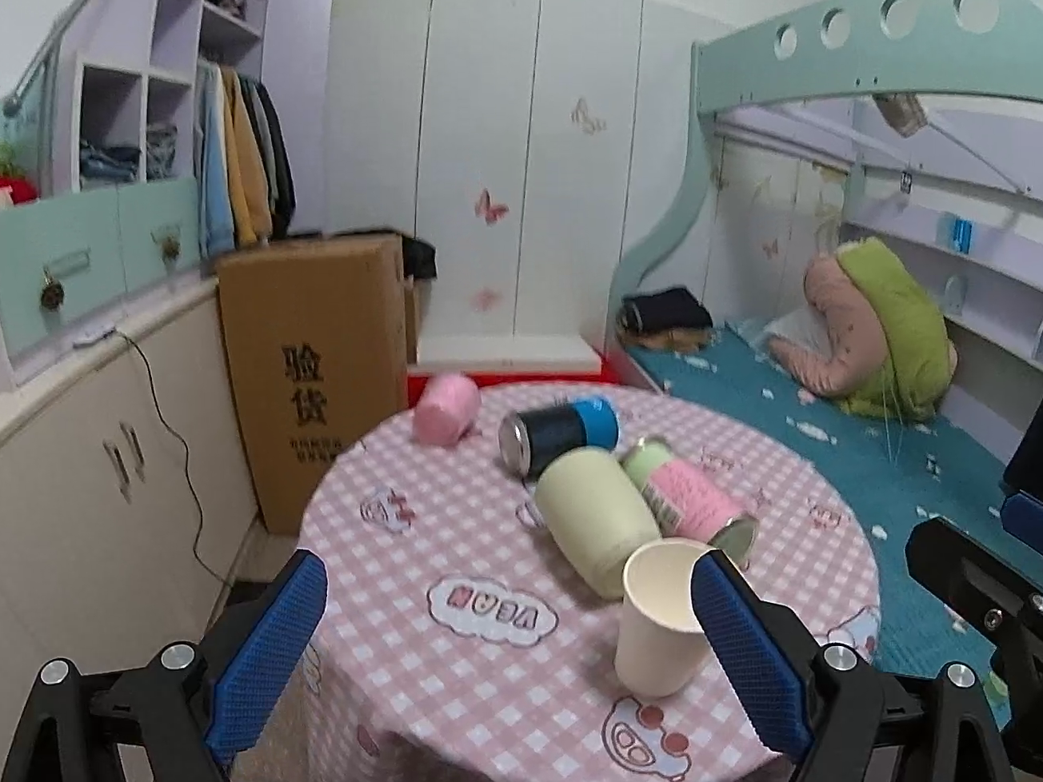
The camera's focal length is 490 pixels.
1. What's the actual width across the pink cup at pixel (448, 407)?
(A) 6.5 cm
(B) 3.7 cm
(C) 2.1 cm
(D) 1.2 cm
A
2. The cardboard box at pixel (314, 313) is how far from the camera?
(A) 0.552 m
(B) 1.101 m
B
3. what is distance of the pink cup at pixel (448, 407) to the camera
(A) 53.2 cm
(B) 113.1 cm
A
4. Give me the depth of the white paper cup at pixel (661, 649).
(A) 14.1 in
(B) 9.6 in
B
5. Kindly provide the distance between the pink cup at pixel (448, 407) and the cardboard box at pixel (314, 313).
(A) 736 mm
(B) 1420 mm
A
